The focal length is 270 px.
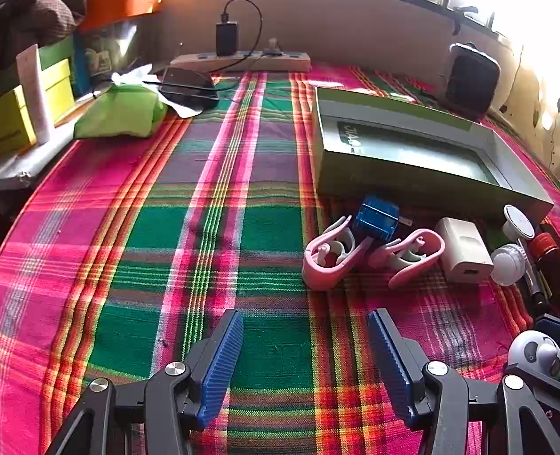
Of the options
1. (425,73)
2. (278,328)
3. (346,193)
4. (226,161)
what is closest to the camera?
(278,328)

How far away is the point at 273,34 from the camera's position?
20.26 inches

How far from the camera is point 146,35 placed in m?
0.459

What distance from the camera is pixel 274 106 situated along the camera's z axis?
0.986 ft

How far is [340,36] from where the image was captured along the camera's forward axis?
1.650 feet

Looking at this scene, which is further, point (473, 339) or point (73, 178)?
point (73, 178)

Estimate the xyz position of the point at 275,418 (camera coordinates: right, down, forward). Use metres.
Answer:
(-0.003, 0.080, 0.095)

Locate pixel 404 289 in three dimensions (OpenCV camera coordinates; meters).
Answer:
(0.071, 0.035, 0.141)

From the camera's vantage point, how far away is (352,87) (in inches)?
15.67

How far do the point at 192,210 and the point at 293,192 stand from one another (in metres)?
0.071

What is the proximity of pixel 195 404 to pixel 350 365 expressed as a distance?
2.99 inches

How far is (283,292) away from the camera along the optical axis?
0.139 meters

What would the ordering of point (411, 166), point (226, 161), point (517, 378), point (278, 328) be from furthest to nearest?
point (226, 161), point (411, 166), point (278, 328), point (517, 378)

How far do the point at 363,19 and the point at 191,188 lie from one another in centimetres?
57.5

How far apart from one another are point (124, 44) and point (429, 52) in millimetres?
680

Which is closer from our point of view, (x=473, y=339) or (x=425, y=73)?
(x=473, y=339)

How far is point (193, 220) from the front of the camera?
172mm

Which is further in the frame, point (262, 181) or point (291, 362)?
point (262, 181)

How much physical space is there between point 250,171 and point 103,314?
14.5 cm

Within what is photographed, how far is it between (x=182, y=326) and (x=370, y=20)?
2.197 feet

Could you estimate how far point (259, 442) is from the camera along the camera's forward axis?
8.6cm

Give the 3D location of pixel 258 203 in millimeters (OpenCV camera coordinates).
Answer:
(-15, -17, 184)

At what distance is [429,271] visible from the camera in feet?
0.494
